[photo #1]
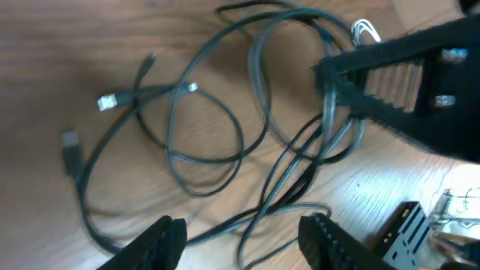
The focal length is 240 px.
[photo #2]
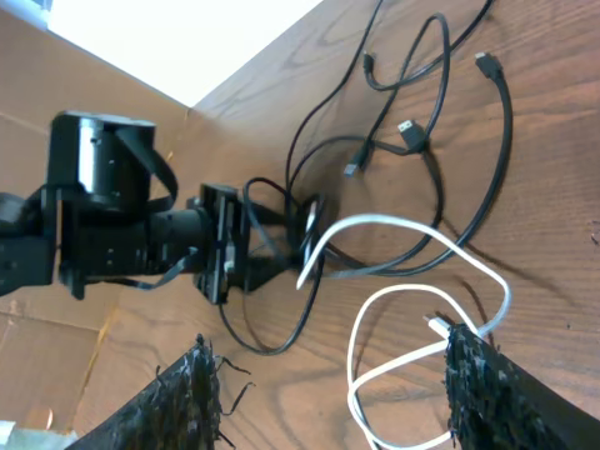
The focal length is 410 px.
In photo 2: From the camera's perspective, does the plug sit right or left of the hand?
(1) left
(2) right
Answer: (2) right
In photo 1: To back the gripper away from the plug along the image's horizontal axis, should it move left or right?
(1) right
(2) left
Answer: (1) right
